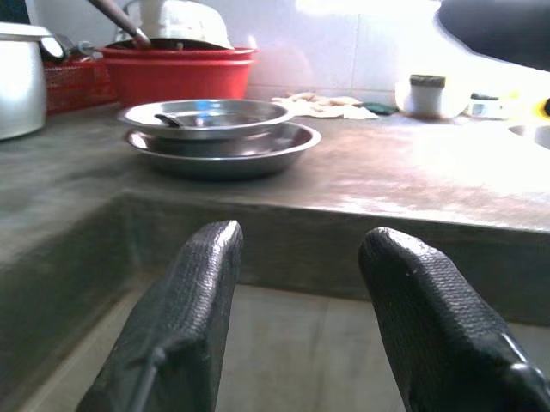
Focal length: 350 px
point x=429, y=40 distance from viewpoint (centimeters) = 70
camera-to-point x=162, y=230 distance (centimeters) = 28
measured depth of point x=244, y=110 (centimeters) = 39
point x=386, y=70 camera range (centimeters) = 74
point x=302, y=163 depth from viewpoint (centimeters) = 36
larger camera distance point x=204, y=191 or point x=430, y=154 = point x=430, y=154
